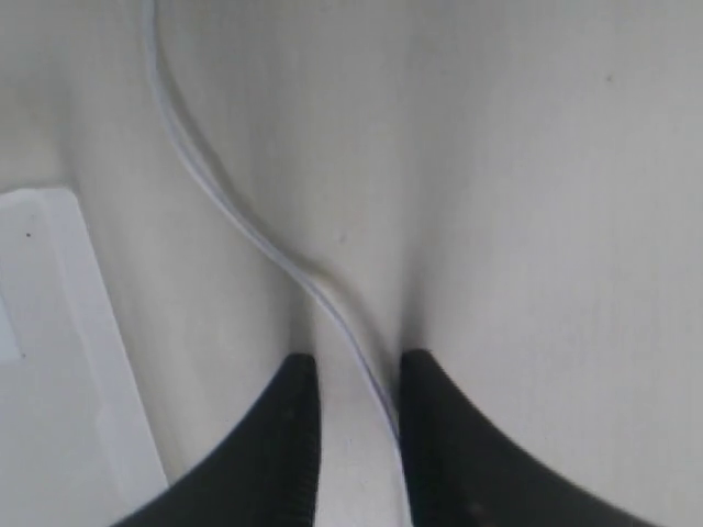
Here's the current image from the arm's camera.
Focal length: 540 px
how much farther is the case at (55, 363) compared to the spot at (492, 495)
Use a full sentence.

How much farther the case at (55, 363) is than the spot at (492, 495) from the camera: 5.8 cm.

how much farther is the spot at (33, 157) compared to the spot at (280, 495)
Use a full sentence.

How much farther the spot at (33, 157) is than the spot at (280, 495) from the camera: 4.4 cm.

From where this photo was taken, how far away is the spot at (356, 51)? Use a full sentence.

The spot at (356, 51) sits 11.5 cm from the camera.

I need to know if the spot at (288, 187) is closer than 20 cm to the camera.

yep

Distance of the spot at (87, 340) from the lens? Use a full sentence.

The distance between the lens and the spot at (87, 340) is 12.4 cm.

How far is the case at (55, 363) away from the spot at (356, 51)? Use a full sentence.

A straight line from the case at (55, 363) to the spot at (356, 51) would be 9.7 cm long.

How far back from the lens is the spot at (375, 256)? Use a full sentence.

As far as I can tell, the spot at (375, 256) is 12.5 cm from the camera.

